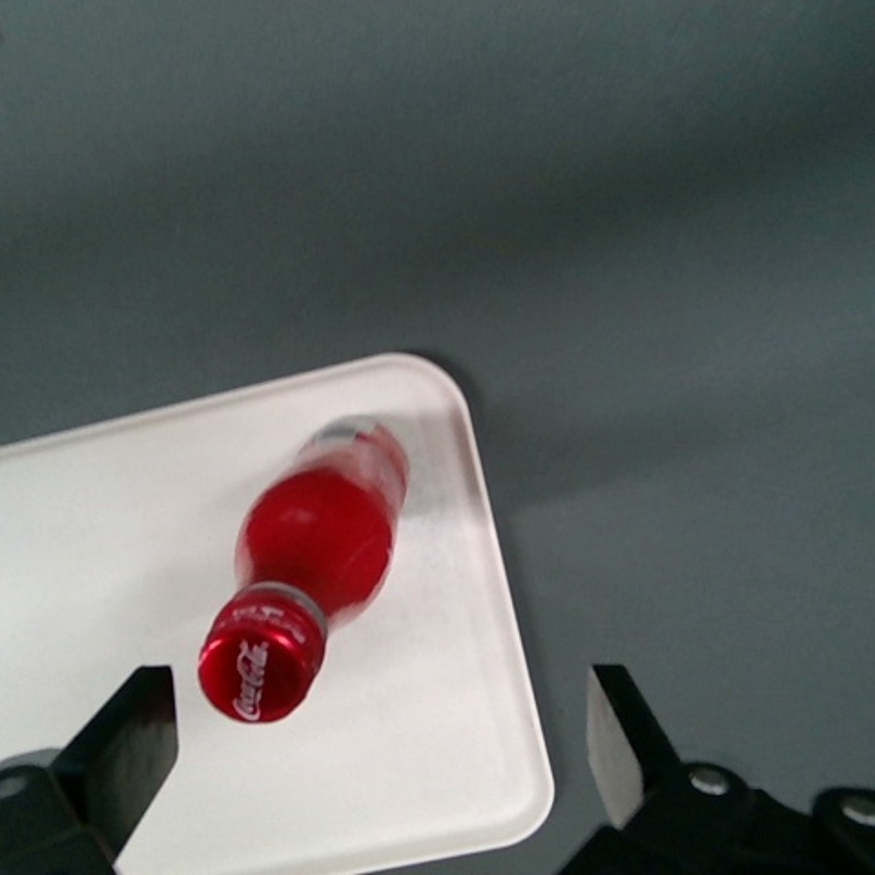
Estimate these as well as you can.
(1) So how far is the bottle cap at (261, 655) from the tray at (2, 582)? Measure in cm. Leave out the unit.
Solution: 24.4
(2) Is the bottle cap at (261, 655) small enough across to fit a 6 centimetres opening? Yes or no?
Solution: yes
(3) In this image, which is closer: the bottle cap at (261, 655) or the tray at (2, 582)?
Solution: bottle cap
